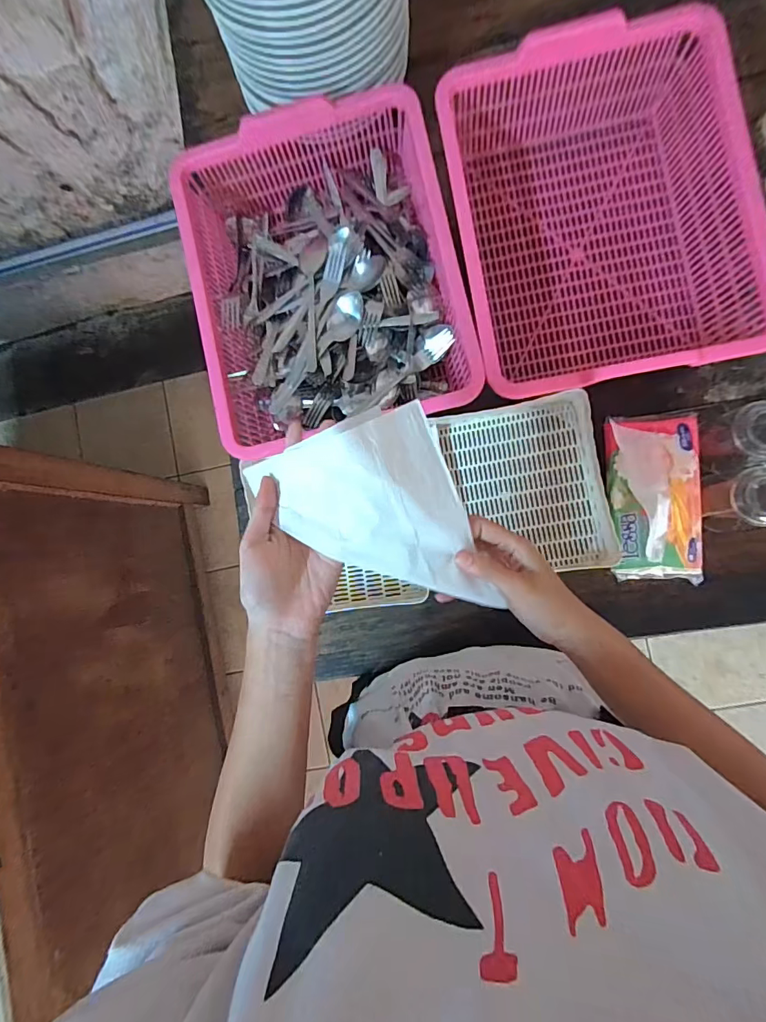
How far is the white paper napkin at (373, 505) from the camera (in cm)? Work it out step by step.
Edge pixels: (412, 401), (498, 609)
True size ≈ 16.2 cm
Size in pixels = sqrt((498 - 412)^2 + (609 - 401)^2) = 225 px
Focal length ≈ 470 px
Depth = focal length * true size / size in pixels = 470 * 16.2 / 225 = 33.8 cm
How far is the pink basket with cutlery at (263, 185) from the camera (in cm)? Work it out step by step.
Edge pixels: (350, 97), (429, 415)
True size ≈ 41.8 cm
Size in pixels = sqrt((429 - 350)^2 + (415 - 97)^2) = 328 px
Depth = focal length * true size / size in pixels = 470 * 41.8 / 328 = 59.9 cm
